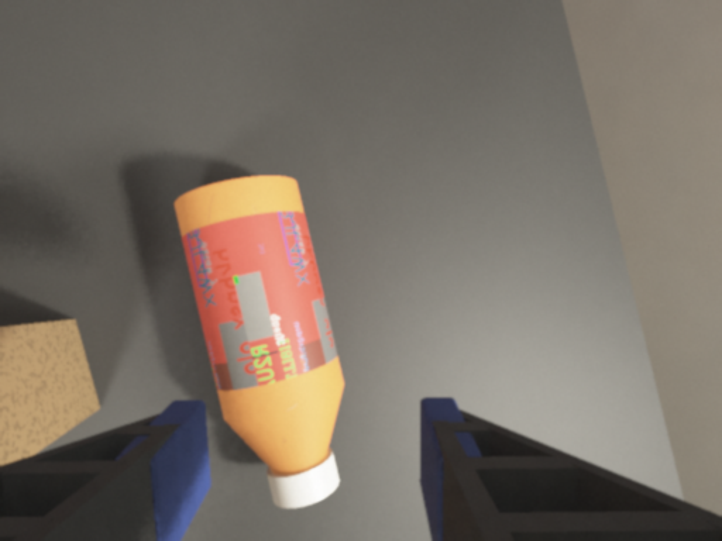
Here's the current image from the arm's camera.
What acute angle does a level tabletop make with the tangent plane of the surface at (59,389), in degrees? 90 degrees
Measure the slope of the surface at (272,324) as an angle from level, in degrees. 3 degrees
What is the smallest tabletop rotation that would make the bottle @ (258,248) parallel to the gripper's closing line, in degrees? 77 degrees
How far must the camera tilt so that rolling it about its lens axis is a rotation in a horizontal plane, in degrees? 14 degrees
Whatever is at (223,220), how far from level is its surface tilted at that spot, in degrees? 17 degrees
